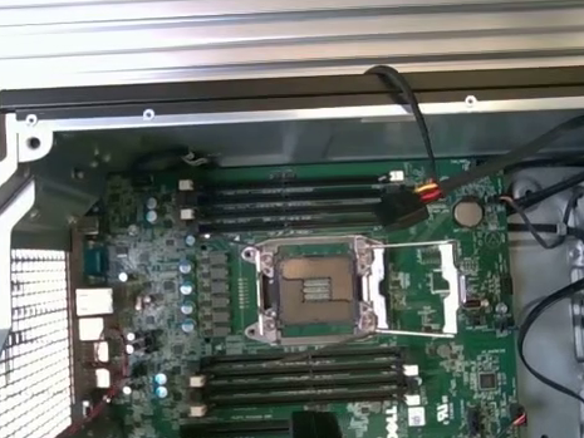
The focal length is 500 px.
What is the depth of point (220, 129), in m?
0.234
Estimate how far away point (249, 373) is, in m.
0.355
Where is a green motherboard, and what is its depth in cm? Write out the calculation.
Position in the image: (248, 269)
Endpoints: (125, 333), (512, 321)
Size in the image = sqrt((512 - 125)^2 + (333 - 321)^2) = 387 px
True size ≈ 27.7 cm
Depth = focal length * true size / size in the image = 500 * 27.7 / 387 = 35.8 cm
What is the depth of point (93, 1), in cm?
38.3
